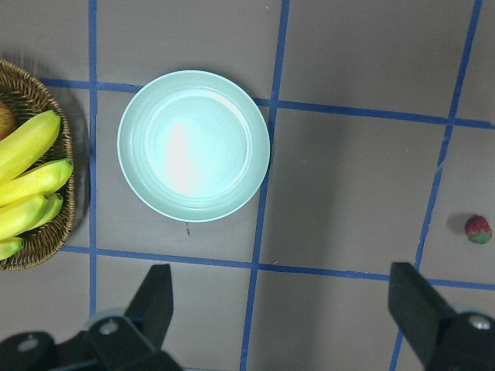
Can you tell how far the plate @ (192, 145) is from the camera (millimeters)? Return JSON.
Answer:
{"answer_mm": 479}
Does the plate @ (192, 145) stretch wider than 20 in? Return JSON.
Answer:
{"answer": false}
